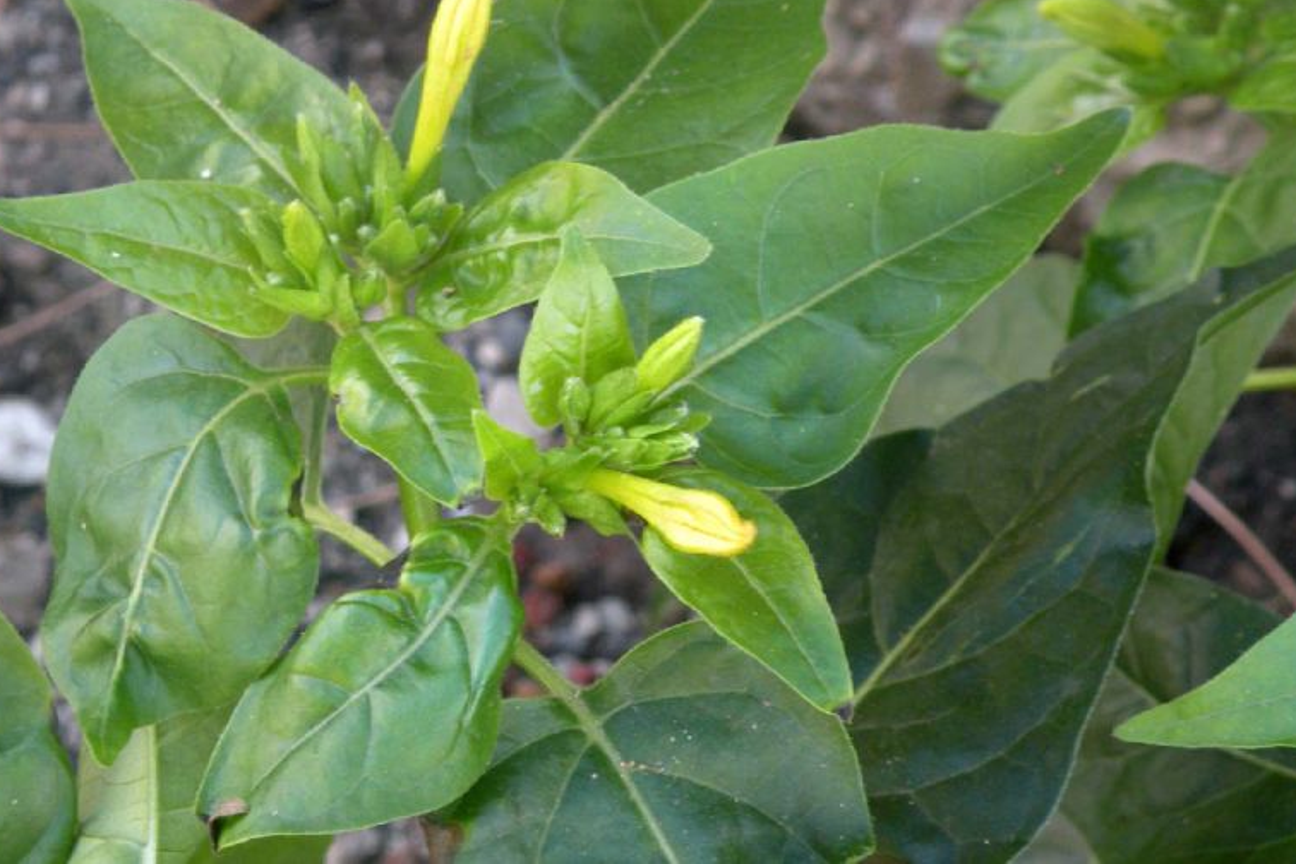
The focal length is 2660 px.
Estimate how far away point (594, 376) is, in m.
0.315
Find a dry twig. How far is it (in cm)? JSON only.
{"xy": [1248, 542], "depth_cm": 52.2}
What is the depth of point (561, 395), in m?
0.314
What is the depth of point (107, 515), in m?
0.320
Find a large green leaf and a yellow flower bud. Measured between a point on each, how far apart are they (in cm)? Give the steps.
Large green leaf: pixel (1007, 576), depth ≈ 35.9 cm
Yellow flower bud: pixel (450, 59), depth ≈ 32.8 cm
Gap in the image plane ≈ 10.0 cm
Depth gap = 35.9 - 32.8 = 3.1 cm
Straight-line distance = √(gap in the image plane² + depth gap²) = √(10.0² + 3.1²) = 10.5 cm
